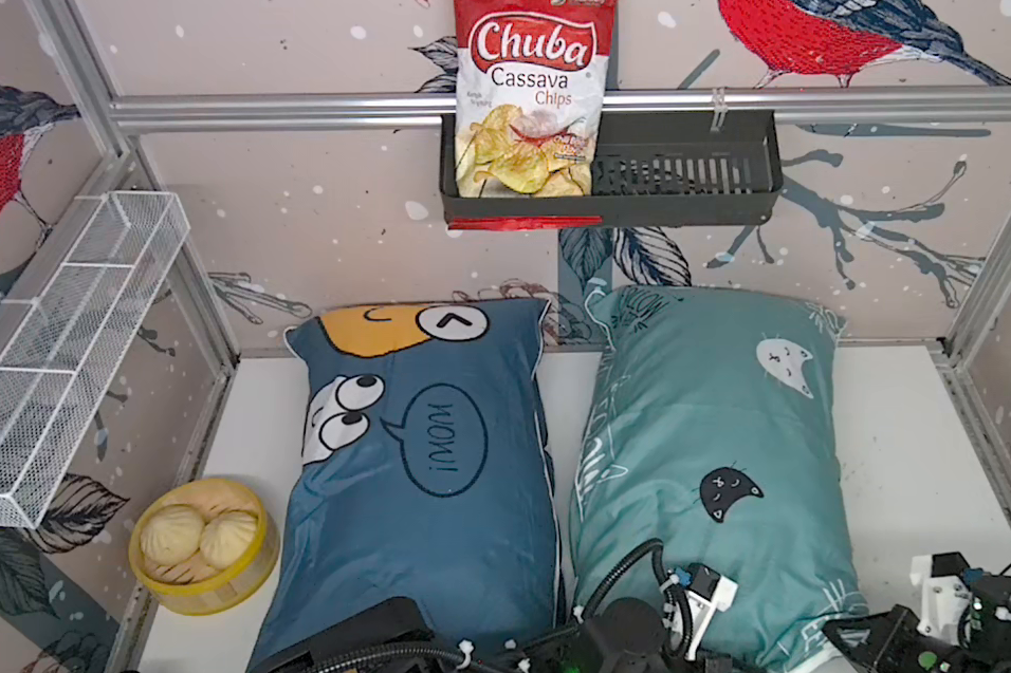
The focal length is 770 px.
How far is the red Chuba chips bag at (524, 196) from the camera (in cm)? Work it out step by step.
Physical size ≈ 16.4 cm
Edge pixels: (455, 194), (593, 199)
Size in pixels = sqrt((593 - 455)^2 + (199 - 194)^2) = 138 px
Depth = focal length * physical size / size in pixels = 770 * 16.4 / 138 = 91.5 cm
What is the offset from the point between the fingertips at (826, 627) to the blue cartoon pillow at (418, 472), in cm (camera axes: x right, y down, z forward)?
-43.6, -14.8, 12.0
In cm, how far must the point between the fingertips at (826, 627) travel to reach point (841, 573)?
9.1
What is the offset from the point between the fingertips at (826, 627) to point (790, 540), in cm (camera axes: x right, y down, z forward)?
-1.7, -7.8, 6.2
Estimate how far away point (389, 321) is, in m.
1.070
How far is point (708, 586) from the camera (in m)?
0.762
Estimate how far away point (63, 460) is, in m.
0.712
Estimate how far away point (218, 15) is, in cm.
89.4
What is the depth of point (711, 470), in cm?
88.3
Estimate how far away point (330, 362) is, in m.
1.014
